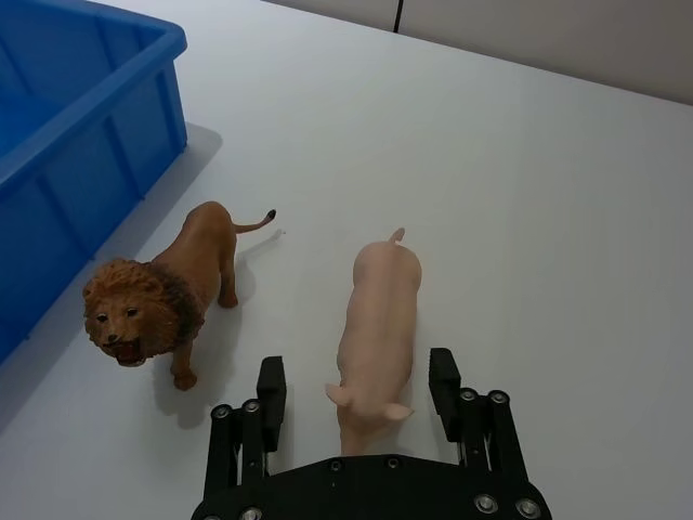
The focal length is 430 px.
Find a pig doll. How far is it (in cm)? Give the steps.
Location: (379, 309)
Edge pixels: (341, 338), (414, 344)
Size in pixels = √((414 - 341)² + (344 - 338)²) = 73 px
Actual size ≈ 3.0 cm
Depth = focal length · actual size / size in pixels = 430 · 3.0 / 73 = 17.7 cm
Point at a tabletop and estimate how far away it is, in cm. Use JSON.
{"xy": [520, 195], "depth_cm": 28.6}
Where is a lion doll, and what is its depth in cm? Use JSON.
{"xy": [164, 294], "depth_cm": 13.8}
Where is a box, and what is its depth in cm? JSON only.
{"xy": [99, 142], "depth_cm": 19.6}
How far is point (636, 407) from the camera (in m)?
0.20
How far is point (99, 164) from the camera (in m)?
0.20
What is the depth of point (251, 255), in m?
0.23
